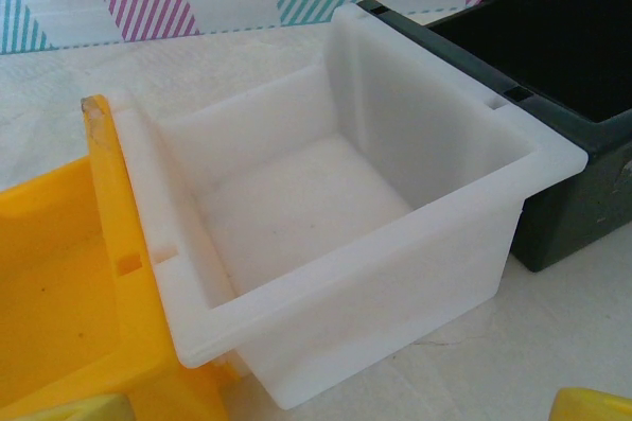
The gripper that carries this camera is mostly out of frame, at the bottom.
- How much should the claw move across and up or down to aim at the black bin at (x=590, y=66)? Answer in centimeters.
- 16.0cm to the right; 6.5cm up
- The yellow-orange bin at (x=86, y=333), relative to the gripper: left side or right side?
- left
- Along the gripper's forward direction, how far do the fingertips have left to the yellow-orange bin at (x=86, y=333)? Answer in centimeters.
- 9.0cm
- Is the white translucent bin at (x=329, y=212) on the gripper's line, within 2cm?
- yes
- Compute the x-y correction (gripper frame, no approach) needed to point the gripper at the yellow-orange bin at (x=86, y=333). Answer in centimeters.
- 11.8cm to the left; 4.6cm down
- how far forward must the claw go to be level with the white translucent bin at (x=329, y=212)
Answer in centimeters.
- 14.2cm
